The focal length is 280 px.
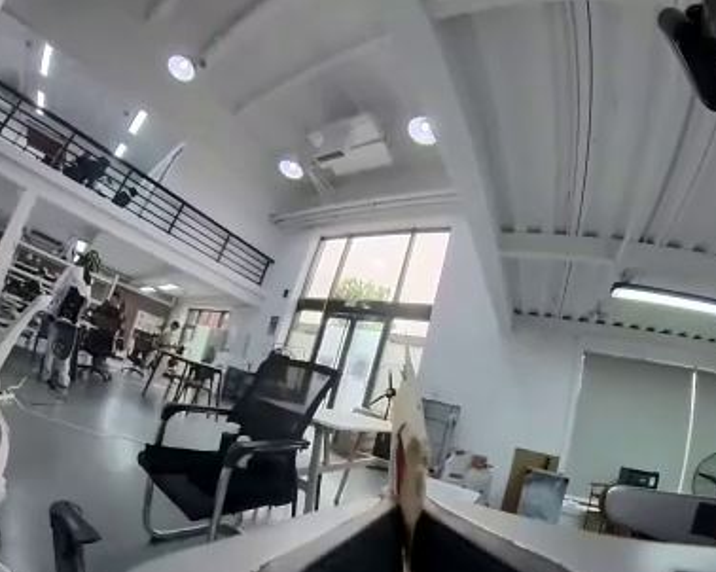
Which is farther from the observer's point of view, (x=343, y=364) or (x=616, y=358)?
(x=343, y=364)

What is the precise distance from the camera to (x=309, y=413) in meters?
1.068

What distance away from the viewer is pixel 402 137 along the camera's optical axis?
5.108 m

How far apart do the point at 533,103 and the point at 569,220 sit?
1.066 metres

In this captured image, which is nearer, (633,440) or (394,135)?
(633,440)

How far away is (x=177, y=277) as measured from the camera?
18.995 ft

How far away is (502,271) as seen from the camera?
2576 millimetres

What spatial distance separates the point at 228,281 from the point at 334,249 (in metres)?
2.447

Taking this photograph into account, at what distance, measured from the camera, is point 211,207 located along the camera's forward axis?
19.602ft

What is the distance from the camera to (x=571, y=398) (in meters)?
2.906

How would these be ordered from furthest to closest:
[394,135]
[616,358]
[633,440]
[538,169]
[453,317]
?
1. [394,135]
2. [453,317]
3. [616,358]
4. [633,440]
5. [538,169]

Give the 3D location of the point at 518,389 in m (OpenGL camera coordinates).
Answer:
(2.184, -1.349, -3.331)

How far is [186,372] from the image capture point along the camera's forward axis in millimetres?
3913

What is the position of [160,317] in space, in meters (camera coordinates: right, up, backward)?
(-4.265, -0.481, -5.720)

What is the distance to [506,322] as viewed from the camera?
360.0 cm

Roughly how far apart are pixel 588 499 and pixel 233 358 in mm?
6907

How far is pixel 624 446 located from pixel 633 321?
5.493ft

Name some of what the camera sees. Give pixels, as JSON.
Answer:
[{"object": "pack", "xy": [404, 442]}]
